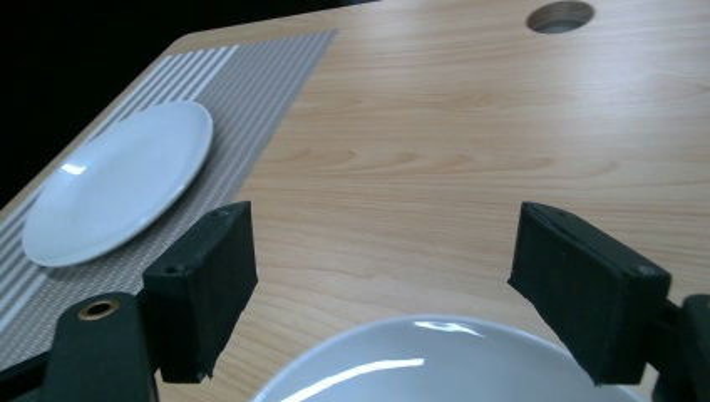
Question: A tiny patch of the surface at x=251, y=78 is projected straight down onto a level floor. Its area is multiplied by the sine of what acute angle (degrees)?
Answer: 89 deg.

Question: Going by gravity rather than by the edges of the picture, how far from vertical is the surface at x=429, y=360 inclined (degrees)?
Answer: 76 deg.

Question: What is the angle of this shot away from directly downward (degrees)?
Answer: 42 deg.

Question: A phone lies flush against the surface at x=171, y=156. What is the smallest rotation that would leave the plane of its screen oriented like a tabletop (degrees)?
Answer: 5 deg.

